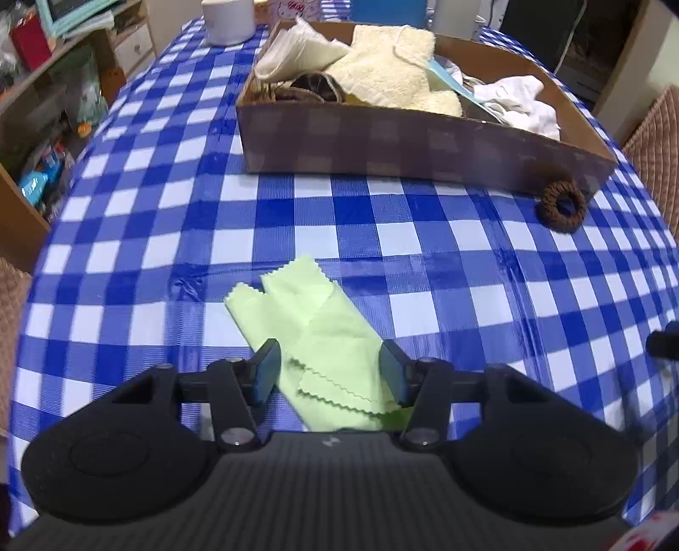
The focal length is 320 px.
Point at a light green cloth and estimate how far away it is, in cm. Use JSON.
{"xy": [316, 334], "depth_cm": 16.0}
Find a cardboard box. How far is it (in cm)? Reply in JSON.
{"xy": [419, 141], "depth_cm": 20.4}
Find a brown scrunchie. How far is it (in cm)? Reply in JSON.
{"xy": [562, 206], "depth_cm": 22.7}
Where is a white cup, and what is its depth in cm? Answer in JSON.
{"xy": [226, 18], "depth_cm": 33.9}
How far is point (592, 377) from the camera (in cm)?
16.3
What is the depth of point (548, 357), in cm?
17.1
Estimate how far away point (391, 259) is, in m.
0.202
